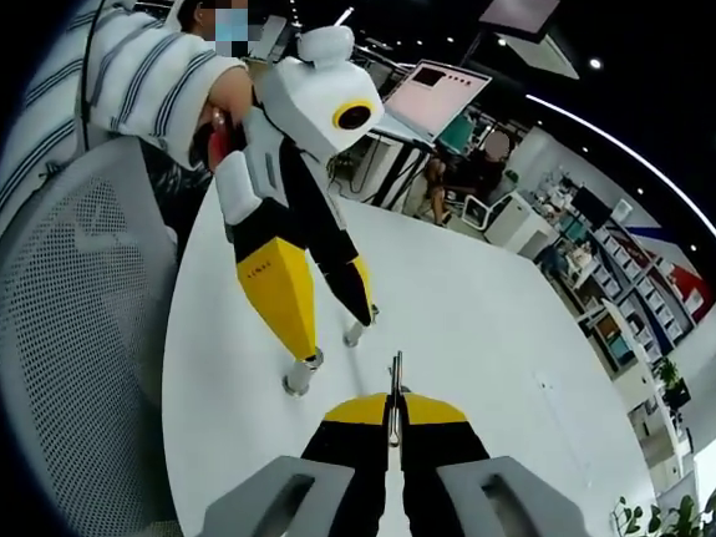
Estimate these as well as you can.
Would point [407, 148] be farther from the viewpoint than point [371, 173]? no
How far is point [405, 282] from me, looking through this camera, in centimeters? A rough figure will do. ~43 cm
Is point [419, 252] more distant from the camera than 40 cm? yes
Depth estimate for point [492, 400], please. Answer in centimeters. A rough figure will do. ~31 cm
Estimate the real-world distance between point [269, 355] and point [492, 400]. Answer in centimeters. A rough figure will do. ~31 cm
